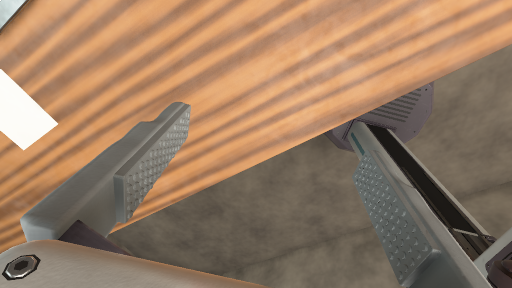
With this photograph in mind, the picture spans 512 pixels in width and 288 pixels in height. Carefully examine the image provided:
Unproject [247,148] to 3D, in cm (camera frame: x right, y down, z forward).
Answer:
(-2.1, 1.1, 61.0)

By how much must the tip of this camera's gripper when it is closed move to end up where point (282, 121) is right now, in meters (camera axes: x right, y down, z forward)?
(0.050, -0.052, 0.421)

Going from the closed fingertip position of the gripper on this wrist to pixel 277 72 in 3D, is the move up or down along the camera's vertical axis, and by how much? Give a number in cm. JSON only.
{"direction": "up", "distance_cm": 15.1}

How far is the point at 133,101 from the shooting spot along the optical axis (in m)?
0.572

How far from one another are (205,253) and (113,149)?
2321 mm

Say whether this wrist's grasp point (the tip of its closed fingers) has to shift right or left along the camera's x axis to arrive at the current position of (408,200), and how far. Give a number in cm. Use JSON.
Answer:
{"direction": "right", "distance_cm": 5.4}

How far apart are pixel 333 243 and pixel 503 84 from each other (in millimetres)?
1440

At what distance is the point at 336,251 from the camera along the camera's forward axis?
1.833 metres

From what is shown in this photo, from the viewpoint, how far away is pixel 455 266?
77 mm

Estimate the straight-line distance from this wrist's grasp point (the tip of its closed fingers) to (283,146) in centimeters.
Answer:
45.7

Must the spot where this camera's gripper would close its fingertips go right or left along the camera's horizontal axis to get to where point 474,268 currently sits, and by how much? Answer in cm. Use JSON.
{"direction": "right", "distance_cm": 5.9}

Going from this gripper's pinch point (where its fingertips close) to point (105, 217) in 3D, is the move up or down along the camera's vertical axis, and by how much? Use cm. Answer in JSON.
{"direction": "down", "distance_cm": 2.4}

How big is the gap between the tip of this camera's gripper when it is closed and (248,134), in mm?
446

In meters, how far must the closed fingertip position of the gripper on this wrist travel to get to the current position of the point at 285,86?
0.404

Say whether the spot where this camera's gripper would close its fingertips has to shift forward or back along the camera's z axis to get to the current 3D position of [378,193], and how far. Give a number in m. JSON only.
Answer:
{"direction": "back", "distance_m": 0.025}

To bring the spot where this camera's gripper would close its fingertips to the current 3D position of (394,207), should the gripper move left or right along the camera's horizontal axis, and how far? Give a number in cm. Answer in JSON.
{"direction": "right", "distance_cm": 4.8}

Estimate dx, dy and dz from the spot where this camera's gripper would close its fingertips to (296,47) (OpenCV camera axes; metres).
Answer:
(0.070, -0.193, 0.341)

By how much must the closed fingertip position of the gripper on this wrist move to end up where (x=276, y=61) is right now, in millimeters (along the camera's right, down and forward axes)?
(31, -171, 357)

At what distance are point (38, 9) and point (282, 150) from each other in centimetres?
59.4

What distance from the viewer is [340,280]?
164.7cm
